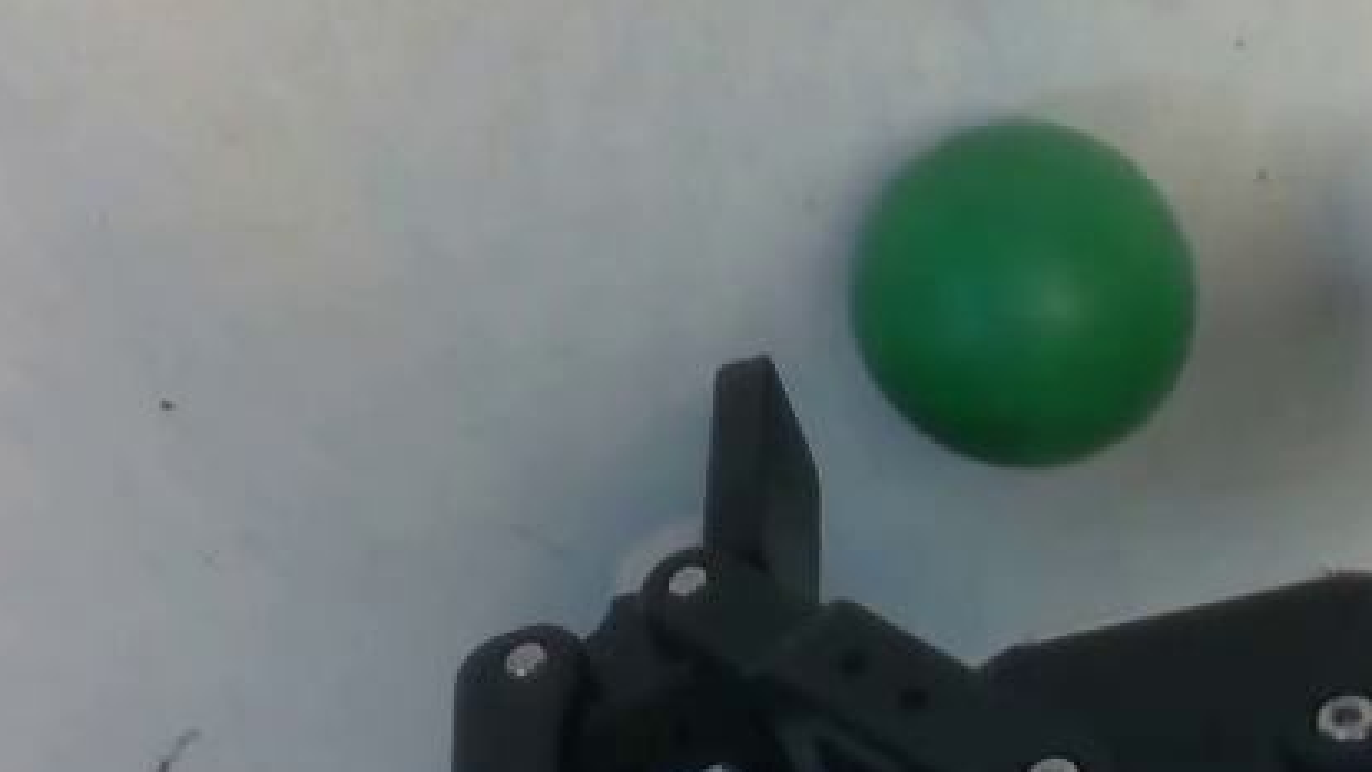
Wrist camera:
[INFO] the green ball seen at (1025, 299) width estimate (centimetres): 4.3
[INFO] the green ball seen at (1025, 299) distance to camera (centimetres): 24.0
